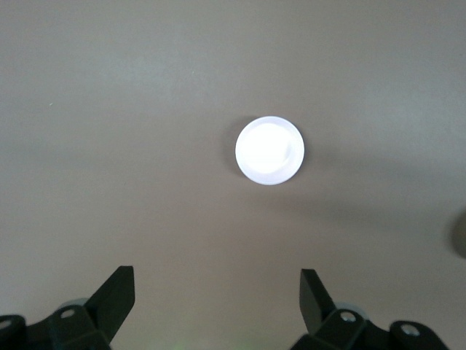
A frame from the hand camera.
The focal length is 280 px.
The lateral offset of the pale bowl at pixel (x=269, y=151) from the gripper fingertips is 0.073 m right.
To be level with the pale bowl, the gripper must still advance 0.366 m.
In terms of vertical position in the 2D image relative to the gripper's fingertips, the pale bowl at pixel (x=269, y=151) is further up.
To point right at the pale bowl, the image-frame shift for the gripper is up.
